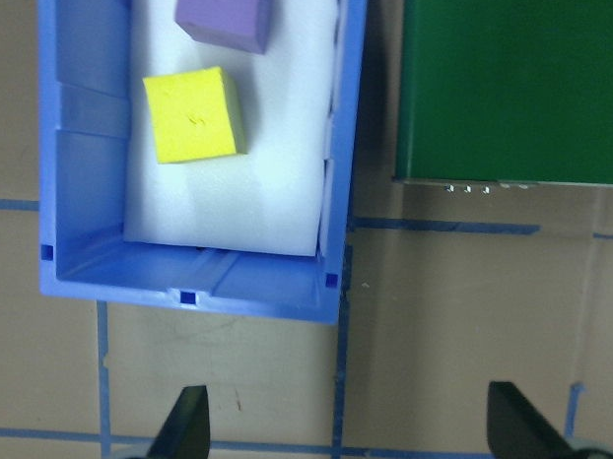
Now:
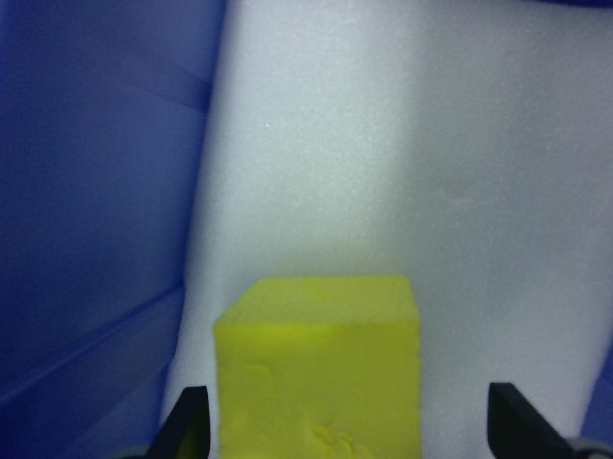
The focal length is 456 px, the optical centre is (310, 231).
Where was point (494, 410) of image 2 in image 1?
on the gripper
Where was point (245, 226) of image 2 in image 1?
[157, 67]
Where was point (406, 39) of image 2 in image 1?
out of view
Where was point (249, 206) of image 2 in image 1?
[158, 57]
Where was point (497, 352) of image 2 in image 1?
[284, 120]
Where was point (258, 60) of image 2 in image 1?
out of view
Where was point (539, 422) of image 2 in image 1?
on the gripper
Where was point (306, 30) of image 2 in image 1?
out of view
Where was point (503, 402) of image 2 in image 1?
on the gripper
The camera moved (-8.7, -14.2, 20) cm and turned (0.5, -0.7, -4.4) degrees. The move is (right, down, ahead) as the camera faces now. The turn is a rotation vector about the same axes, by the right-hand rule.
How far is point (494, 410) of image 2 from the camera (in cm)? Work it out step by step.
In image 1: it moves with the camera, so can't triangulate
Depth by eye ≈ 13.6 cm
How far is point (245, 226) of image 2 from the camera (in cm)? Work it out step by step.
In image 1: (157, 67)
Lens distortion: small
With the camera's turn undone = (157, 67) rotated by (-0.5, 0.7, 4.4) degrees = (176, 61)
Disparity in y = 61 − 226 = -165 px
Pixels from centre = 61 − 231 = -170 px
Depth = (focal length × move down − pixels from centre × move ahead) / disparity = (456 × (-14.2) − (-170) × 20) / (-165) = (-6475.2 − (-3400)) / (-165) = -3075.2 / (-165) = 18.6 cm
